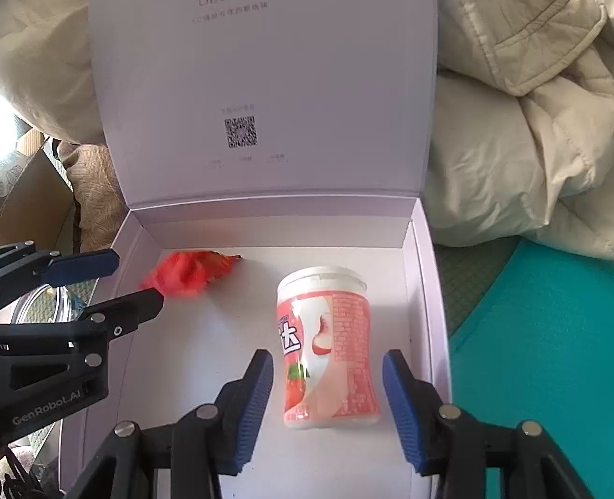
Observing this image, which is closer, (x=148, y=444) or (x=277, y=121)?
(x=148, y=444)

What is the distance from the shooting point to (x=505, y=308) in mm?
178

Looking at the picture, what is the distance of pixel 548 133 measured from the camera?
0.137m

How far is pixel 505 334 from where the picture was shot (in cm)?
16.7

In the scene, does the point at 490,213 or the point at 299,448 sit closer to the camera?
the point at 299,448

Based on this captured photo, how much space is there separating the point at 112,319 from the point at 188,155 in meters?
0.117

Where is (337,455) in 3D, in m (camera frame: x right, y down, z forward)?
(0.016, 0.121, 0.139)

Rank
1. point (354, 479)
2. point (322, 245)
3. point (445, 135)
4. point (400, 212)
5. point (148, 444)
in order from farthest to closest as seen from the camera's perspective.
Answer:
1. point (322, 245)
2. point (400, 212)
3. point (445, 135)
4. point (354, 479)
5. point (148, 444)

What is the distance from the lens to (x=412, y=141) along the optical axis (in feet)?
0.499

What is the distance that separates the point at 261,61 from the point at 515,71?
17.1 centimetres

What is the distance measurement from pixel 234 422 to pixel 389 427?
119mm

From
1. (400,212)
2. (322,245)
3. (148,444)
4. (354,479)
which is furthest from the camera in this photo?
(322,245)

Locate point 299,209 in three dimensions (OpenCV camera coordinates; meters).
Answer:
(-0.005, -0.027, 0.194)

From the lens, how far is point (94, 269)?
12.3 centimetres

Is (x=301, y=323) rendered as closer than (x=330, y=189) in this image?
Yes

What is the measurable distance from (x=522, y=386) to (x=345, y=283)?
150mm

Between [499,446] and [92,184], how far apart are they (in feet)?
1.126

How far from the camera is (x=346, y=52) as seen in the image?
12.7cm

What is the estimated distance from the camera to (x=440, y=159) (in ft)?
0.529

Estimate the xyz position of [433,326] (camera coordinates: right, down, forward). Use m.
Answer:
(0.064, 0.039, 0.134)

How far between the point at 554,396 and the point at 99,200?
42.9 centimetres

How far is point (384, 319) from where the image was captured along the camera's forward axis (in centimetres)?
18.6

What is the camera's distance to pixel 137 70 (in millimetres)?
137
